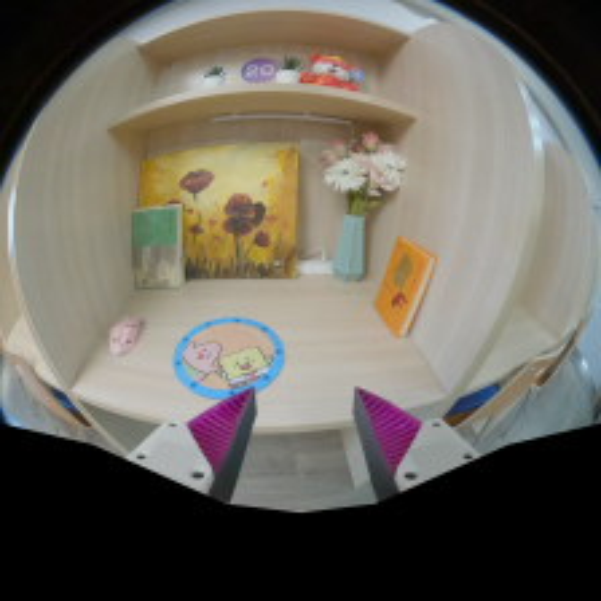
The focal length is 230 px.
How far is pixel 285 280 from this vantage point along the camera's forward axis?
69.0cm

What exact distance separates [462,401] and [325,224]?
857mm

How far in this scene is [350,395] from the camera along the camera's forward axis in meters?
0.359

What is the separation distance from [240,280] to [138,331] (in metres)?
0.331

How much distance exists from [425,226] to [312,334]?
0.331 metres

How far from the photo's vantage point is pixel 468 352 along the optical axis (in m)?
0.310

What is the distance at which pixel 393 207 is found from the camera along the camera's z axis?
1.778 feet

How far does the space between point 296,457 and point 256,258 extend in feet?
2.959

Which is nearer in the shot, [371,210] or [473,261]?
[473,261]

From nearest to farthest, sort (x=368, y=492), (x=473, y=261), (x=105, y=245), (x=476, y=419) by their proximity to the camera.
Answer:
(x=473, y=261), (x=105, y=245), (x=476, y=419), (x=368, y=492)

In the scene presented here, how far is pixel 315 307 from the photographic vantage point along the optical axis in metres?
0.580

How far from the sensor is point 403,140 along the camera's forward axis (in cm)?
43.2

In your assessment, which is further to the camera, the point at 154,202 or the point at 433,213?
the point at 154,202

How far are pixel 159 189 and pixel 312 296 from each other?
56.3 centimetres

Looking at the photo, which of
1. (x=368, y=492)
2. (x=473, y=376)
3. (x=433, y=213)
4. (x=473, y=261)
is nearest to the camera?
(x=473, y=261)

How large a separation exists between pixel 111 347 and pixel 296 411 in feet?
1.310

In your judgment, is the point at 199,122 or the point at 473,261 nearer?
the point at 473,261

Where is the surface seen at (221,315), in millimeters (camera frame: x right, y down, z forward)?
(-185, 36, 525)

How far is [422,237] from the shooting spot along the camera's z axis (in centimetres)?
43.6

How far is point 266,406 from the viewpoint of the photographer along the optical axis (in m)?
0.334

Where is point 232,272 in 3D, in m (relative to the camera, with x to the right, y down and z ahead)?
(-0.201, -0.080, 0.664)

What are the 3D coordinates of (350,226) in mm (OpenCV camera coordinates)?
(133, -197, 605)

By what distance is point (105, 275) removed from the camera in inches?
17.27
